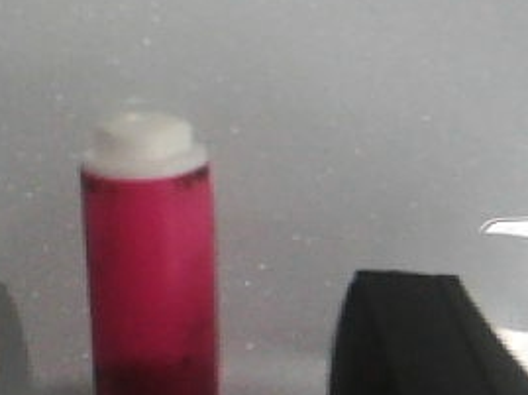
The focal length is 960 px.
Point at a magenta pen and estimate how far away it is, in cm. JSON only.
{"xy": [142, 171], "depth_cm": 11.2}
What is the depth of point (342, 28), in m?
0.122
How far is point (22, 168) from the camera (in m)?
0.124
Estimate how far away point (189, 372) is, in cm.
11.7
